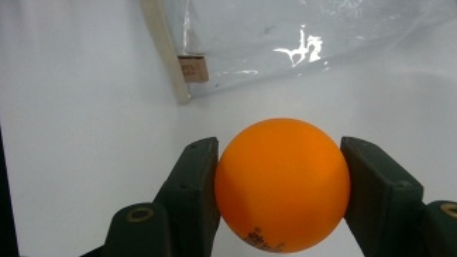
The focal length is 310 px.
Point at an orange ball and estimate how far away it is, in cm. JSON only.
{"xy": [281, 178], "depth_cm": 8.7}
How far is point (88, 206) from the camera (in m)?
0.25
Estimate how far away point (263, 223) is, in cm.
8.8
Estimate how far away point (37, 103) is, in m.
0.27
